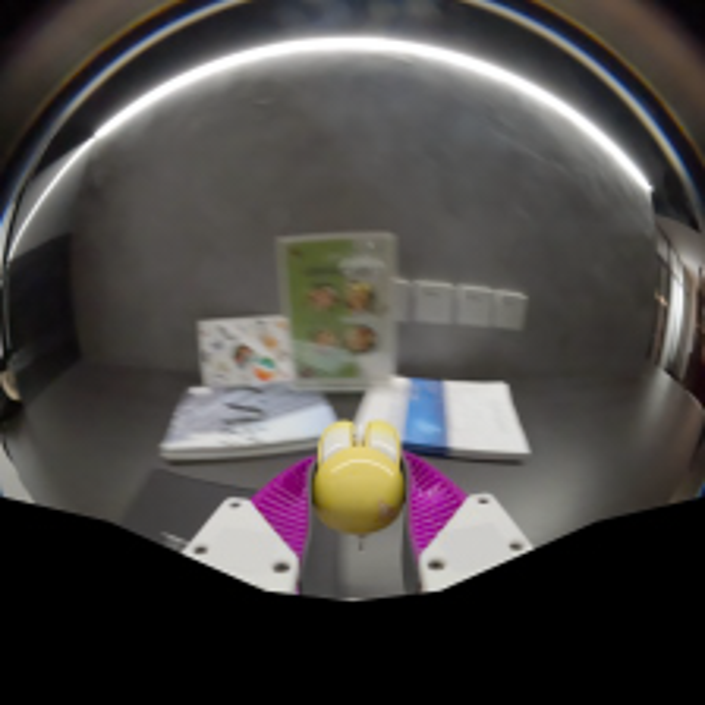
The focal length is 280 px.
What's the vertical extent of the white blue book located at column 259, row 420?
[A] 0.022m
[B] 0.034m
A

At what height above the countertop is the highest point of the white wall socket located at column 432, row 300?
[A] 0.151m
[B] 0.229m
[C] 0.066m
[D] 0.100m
B

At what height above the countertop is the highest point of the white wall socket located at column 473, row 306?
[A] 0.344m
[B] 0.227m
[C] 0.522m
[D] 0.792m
B

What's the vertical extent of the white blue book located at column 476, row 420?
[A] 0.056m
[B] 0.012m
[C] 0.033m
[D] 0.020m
C

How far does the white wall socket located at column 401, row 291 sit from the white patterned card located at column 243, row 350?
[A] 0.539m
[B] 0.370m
B

